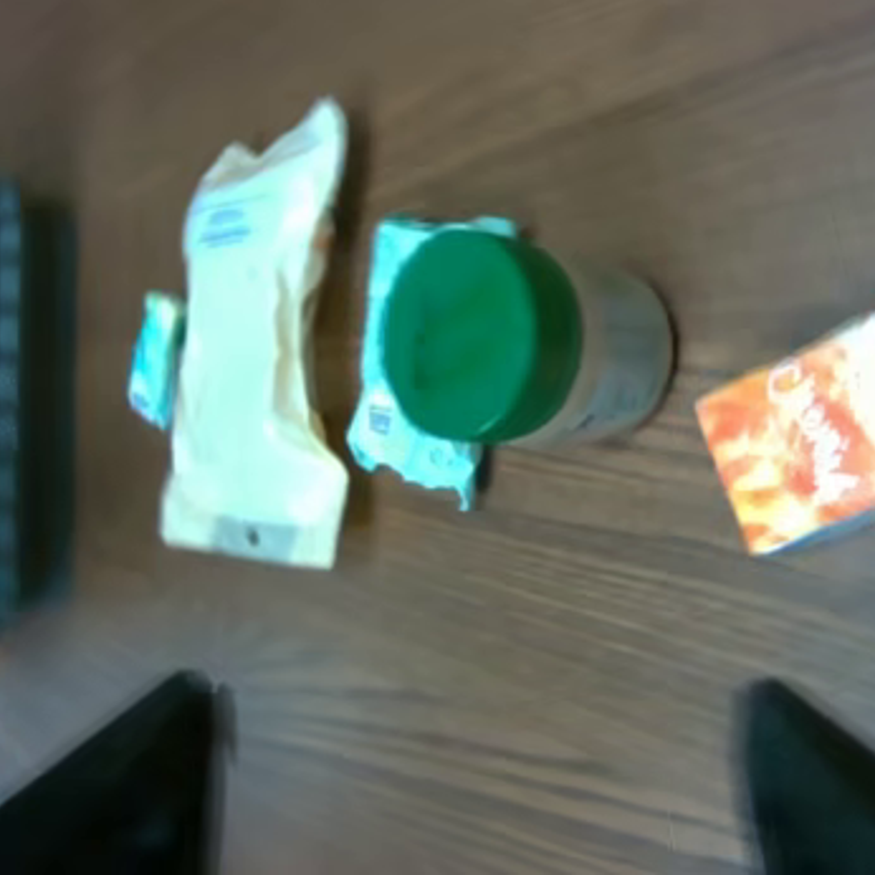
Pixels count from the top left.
The gripper tips — how far from the green-lidded jar at column 524, row 342? (Unit: cm) Round it. Number only. 15
